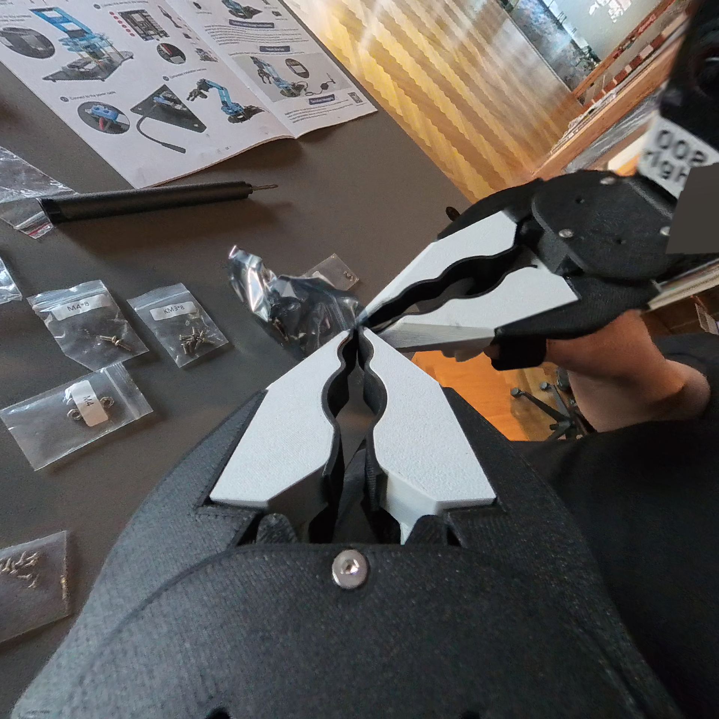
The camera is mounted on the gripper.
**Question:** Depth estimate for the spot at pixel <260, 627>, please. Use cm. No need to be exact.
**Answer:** 4

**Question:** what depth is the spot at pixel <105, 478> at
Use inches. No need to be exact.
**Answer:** 7

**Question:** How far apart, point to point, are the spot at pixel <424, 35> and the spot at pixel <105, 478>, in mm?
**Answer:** 5630

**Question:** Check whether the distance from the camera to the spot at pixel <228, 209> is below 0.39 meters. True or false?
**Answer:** True.

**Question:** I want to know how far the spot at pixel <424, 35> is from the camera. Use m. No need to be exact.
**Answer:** 3.83

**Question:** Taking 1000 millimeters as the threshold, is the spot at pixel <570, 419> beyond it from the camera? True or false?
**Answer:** True.

